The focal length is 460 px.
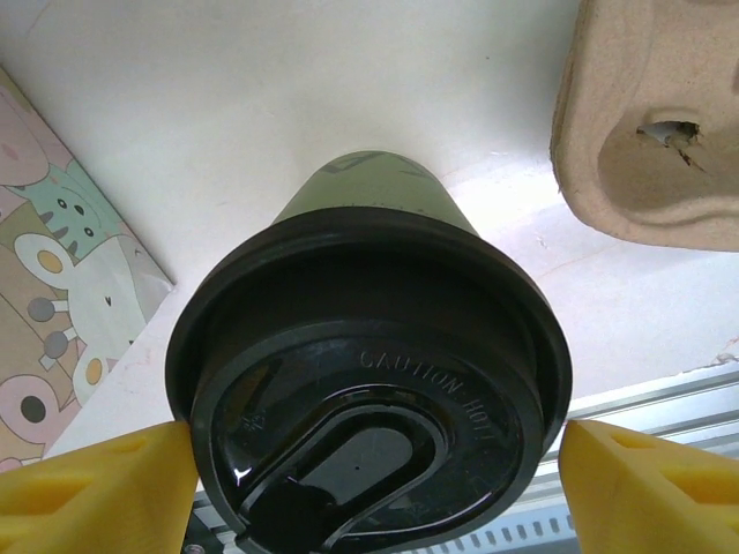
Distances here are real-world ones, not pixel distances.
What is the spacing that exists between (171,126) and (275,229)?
122 mm

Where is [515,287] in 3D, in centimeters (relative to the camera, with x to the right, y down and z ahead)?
(2.7, 0.2, 8.5)

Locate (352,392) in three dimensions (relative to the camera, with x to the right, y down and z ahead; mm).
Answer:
(-3, 20, 80)

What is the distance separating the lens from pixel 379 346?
2.93 inches

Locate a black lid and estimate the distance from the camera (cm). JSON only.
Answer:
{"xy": [370, 382], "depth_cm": 7.9}

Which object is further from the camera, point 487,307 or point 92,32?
point 92,32

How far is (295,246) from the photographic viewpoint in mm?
80

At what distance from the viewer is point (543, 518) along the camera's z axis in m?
0.30

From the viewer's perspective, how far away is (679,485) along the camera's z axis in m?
0.07

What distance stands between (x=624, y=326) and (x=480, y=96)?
134mm

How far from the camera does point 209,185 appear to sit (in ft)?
0.62

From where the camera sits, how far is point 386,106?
0.17 meters

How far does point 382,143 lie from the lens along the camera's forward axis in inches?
7.07

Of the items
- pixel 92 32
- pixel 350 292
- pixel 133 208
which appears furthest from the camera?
pixel 133 208

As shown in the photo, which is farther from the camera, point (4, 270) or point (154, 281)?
point (154, 281)

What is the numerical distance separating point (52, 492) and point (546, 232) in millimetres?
187

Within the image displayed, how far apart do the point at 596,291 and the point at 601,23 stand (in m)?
0.13

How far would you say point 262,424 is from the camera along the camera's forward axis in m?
0.08
